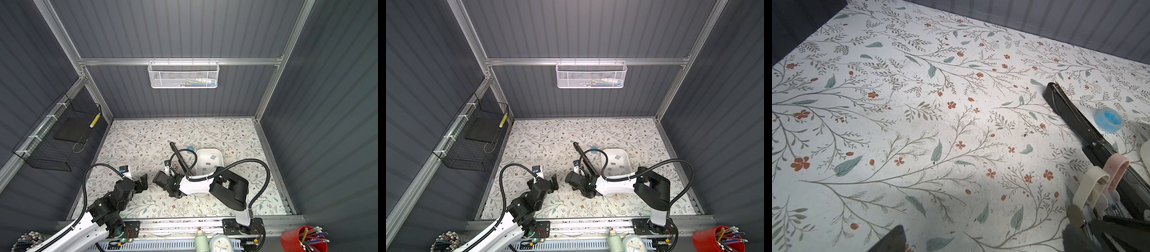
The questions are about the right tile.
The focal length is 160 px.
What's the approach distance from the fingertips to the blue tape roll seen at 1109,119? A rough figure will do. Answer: 26 cm
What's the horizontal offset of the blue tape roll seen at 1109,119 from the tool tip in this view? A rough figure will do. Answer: right: 27 cm
